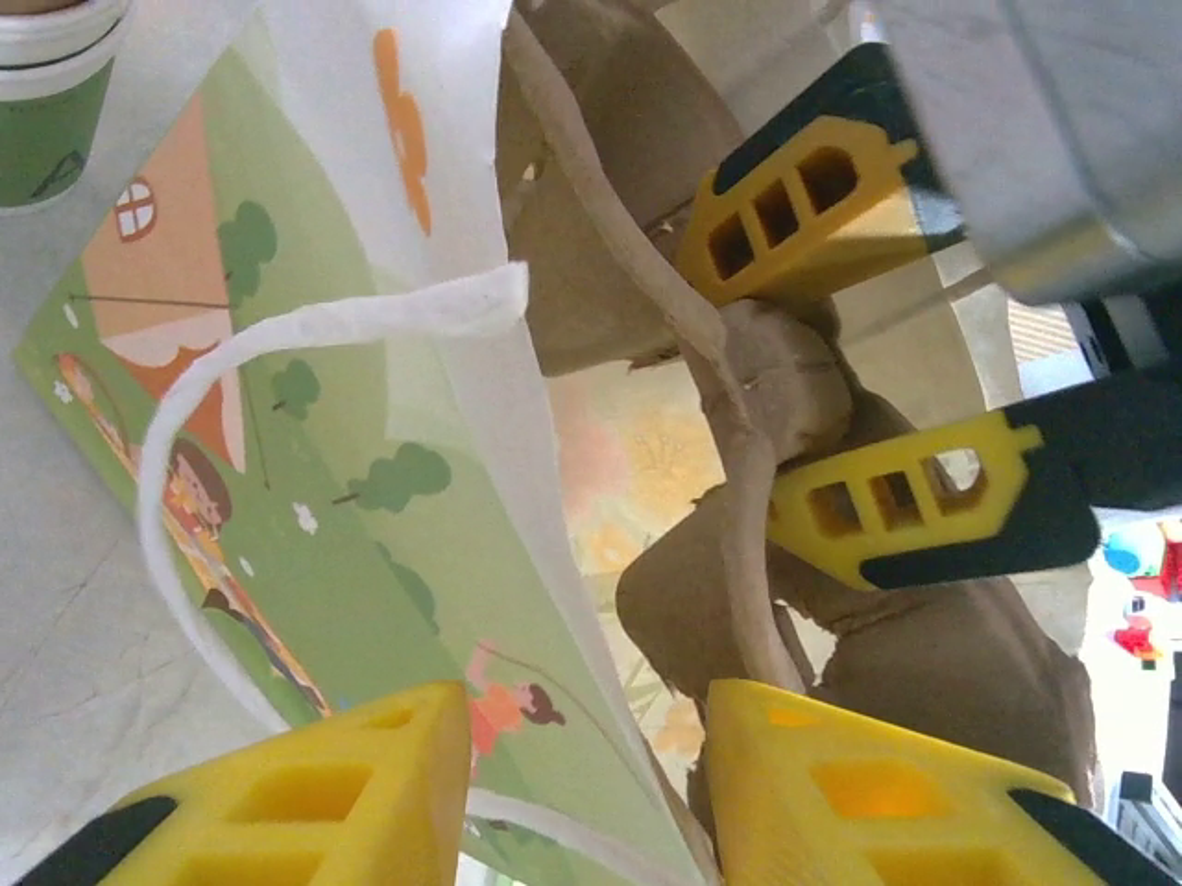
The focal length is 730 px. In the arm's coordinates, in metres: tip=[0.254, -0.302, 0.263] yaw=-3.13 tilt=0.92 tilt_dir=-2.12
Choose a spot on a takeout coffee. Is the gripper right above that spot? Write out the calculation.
Takeout coffee: pixel (47, 111)
Going straight down, the gripper lands at: (241, 679)
Error right in the picture ≈ -0.085 m
Error up in the picture ≈ 0.162 m
Picture right, in the arm's axes = (cos(yaw), sin(yaw)) = (cos(-3.13), sin(-3.13)) = (-1.000, -0.012)
Picture up, in the arm's axes = (-sin(yaw), cos(yaw)) = (0.012, -1.000)
Move = error right * picture right + error up * picture up = -0.085 * (-1.000, -0.012) + 0.162 * (0.012, -1.000) = (0.087, -0.161) m
Goal = tip + move = (0.254, -0.302) + (0.087, -0.161) = (0.341, -0.463) m
Length of the move = sqrt(0.087^2 + (-0.161)^2) = 0.183 m
Lined up (within 0.02 m)? 0.183 >= 0.02, so no
